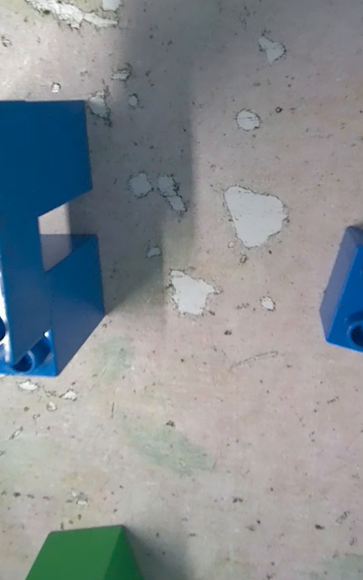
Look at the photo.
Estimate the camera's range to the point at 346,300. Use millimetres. 133
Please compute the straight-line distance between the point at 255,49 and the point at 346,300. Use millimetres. 79
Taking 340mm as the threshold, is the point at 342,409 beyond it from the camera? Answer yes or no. no
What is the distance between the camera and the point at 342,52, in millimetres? 122
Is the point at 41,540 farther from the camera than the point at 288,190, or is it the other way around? point at 41,540
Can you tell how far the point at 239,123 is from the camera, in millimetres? 136
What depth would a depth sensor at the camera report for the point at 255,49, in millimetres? 126
